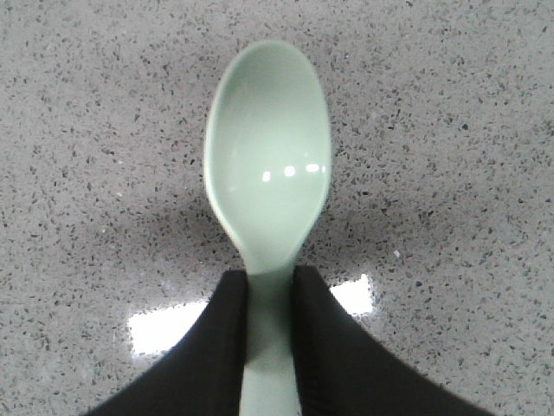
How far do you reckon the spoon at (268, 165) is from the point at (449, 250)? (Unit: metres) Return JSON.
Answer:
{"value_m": 0.142}
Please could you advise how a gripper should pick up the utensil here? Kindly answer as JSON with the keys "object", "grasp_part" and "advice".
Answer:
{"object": "pale green spoon", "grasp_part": "handle", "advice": "Close the fingers gently on both sides of the handle, then lift slowly and keep the spoon level."}
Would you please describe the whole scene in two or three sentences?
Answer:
A pale mint-green spoon lies on a shiny, speckled grey surface, with bright light reflecting off both. Two dark, blurry gripper fingers reach in from the bottom of the photo, one on each side of the handle. No other separate objects are visible.
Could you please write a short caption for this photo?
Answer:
Pale green spoon on speckled grey surface
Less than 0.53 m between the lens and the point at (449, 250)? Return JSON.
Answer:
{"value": true}
